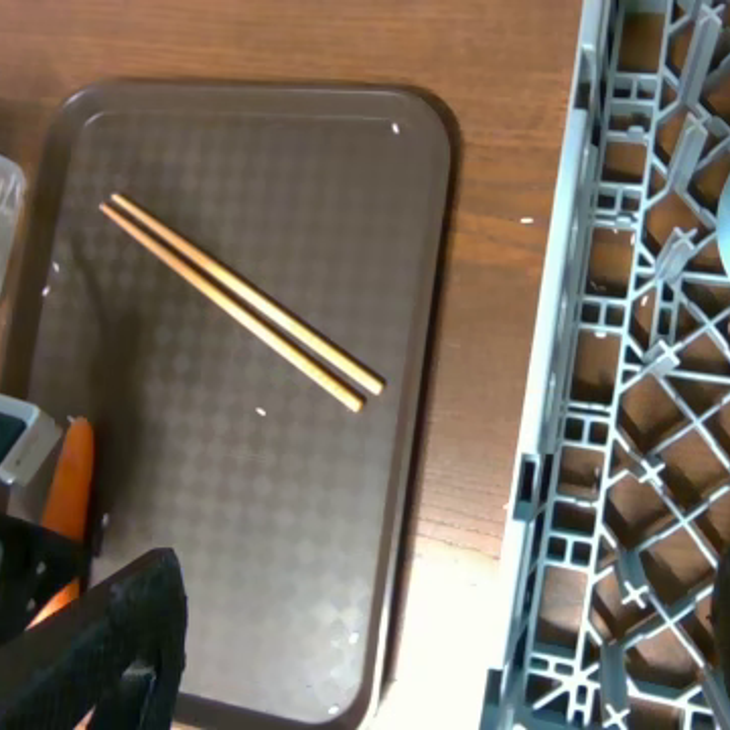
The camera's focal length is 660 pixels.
Q1. fingertips—the carrot at [67, 471] distance?
A1. approximately 0.414 m

